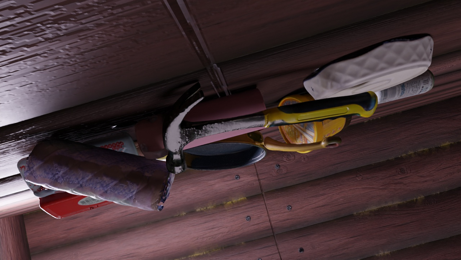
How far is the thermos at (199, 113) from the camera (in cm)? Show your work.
Opposite edges: (137, 142), (265, 105)
True size across the view ≈ 20.5 cm
Apparent size = √((265 − 137)² + (142 − 105)²) = 133 px
Focal length ≈ 330 px
Distance = focal length × true size / apparent size = 330 × 20.5 / 133 = 50.9 cm
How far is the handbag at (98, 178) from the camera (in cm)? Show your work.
Opposite edges: (27, 157), (169, 189)
True size across the view ≈ 22.2 cm
Apparent size = √((169 − 27)² + (189 − 157)²) = 146 px
Distance = focal length × true size / apparent size = 330 × 22.2 / 146 = 50.2 cm
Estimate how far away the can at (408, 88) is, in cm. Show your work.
Opposite edges: (377, 102), (433, 78)
True size across the view ≈ 13.6 cm
Apparent size = √((433 − 377)² + (102 − 78)²) = 61 px
Distance = focal length × true size / apparent size = 330 × 13.6 / 61 = 73.6 cm
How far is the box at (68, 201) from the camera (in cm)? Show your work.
Opposite edges: (25, 183), (139, 153)
True size across the view ≈ 21.6 cm
Apparent size = √((139 − 25)² + (183 − 153)²) = 118 px
Distance = focal length × true size / apparent size = 330 × 21.6 / 118 = 60.4 cm
